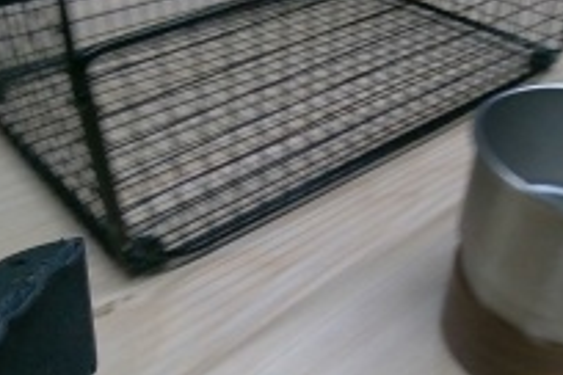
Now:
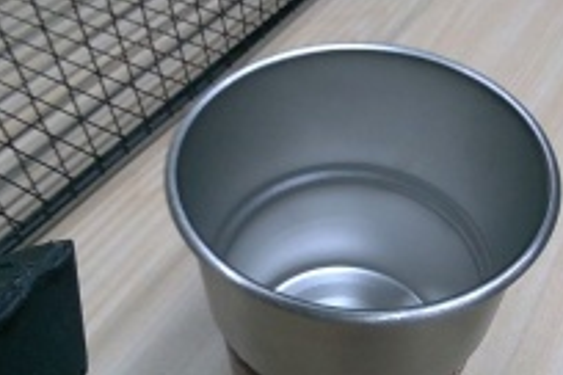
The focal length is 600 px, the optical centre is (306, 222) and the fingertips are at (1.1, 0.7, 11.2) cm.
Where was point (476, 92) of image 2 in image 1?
out of view
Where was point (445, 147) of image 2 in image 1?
out of view
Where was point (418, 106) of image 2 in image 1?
out of view
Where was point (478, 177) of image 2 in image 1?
out of view
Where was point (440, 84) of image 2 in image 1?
out of view
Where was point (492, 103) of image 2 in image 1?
out of view
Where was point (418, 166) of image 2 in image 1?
out of view
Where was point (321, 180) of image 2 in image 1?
[545, 192]
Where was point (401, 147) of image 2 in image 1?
out of view
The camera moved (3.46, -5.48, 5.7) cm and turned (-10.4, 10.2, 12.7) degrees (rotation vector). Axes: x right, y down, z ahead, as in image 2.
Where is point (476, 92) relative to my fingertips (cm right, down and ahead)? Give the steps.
Same point in image 1: out of view, so can't triangulate
Estimated depth ~ 14.0 cm
Right of the camera = (x - centre x) * depth / focal length = (476 - 306) * 14.0 / 600 = 4.0 cm
Down from the camera = (y - centre y) * depth / focal length = (92 - 222) * 14.0 / 600 = -3.0 cm
From the fingertips = (right, down, depth) - fingertips = (4.0, -3.0, 14.0) - (1.1, 0.7, 11.2) = (2.9, -3.7, 2.8) cm
Between the fingers? no
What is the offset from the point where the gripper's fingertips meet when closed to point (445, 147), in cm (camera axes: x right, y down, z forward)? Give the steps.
Same point in image 1: out of view, so can't triangulate
Estimated depth ~ 15.3 cm
Right of the camera = (x - centre x) * depth / focal length = (445 - 306) * 15.3 / 600 = 3.5 cm
Down from the camera = (y - centre y) * depth / focal length = (147 - 222) * 15.3 / 600 = -1.9 cm
From the fingertips = (right, down, depth) - fingertips = (3.5, -1.9, 15.3) - (1.1, 0.7, 11.2) = (2.4, -2.6, 4.1) cm
Between the fingers? no
